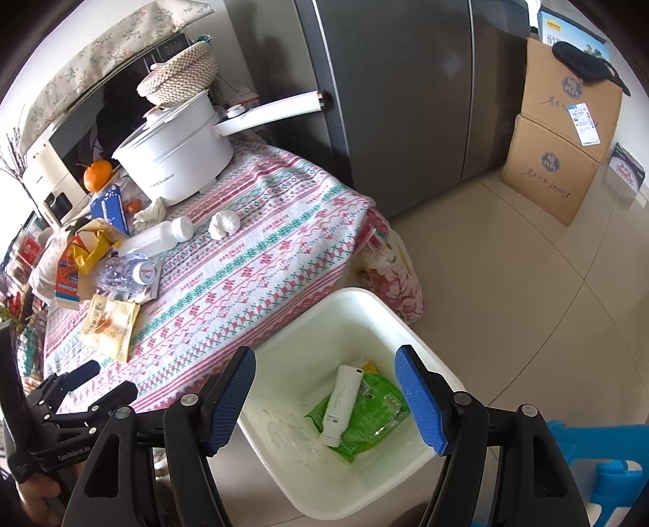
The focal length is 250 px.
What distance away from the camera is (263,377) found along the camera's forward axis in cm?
31.1

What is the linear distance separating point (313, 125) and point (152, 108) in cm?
35.6

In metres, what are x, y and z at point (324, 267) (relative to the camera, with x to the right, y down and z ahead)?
(-0.001, -0.019, 0.278)

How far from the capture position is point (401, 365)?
0.104 m

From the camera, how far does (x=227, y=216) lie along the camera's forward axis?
31.6 cm

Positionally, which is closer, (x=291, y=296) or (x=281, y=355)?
(x=291, y=296)

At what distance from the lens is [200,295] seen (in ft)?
0.941

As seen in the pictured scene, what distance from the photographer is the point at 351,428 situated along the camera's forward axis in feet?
1.336

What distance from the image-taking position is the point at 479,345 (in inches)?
18.44

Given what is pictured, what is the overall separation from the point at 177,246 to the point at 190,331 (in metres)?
0.171

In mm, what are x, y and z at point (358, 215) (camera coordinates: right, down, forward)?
(37, -80, 277)

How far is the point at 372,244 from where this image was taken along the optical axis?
1.034ft

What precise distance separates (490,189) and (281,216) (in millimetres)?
779

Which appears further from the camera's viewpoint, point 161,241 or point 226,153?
point 226,153

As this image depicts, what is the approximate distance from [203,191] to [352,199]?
0.314 m

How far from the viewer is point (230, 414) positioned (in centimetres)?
7.9

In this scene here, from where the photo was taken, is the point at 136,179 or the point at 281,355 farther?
the point at 136,179

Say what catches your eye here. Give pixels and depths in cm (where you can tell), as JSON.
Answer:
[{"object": "white tube", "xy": [340, 405], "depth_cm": 41.7}, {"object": "white bin", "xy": [357, 307], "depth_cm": 31.7}, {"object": "green wrapper", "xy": [365, 422], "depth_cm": 40.6}, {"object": "grey fridge", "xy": [405, 101], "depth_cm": 38.4}, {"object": "blue stool", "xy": [609, 465]}]
